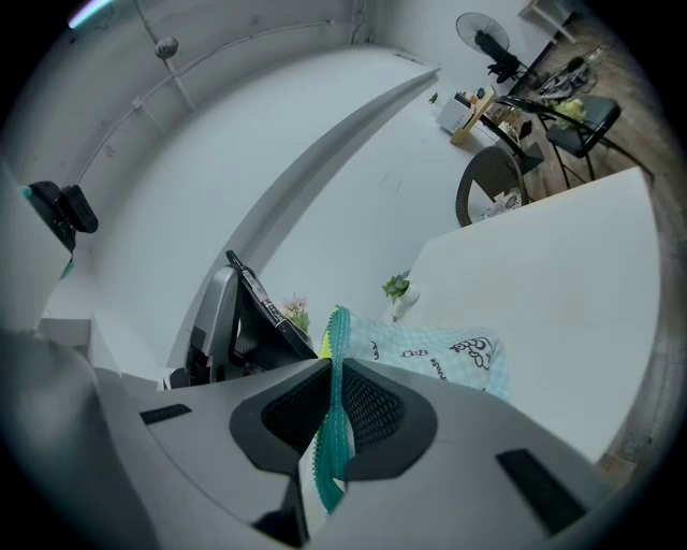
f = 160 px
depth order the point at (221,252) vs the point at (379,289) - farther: The point at (379,289)
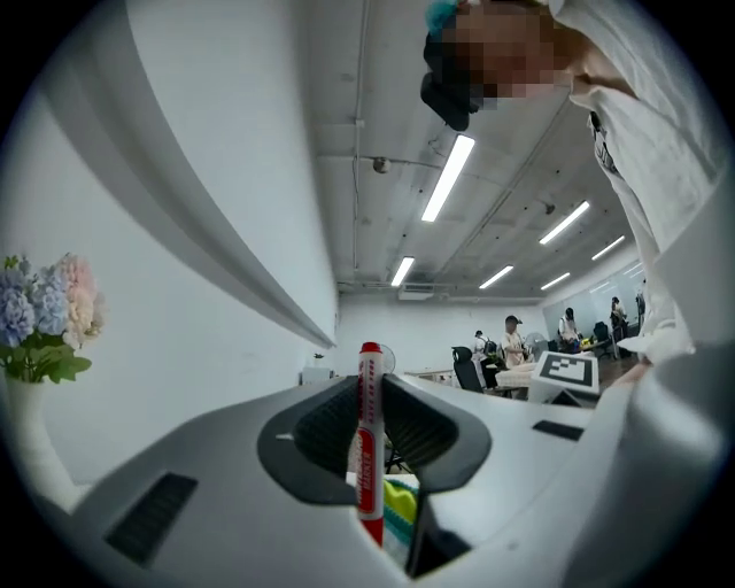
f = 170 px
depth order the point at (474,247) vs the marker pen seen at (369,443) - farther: The point at (474,247)
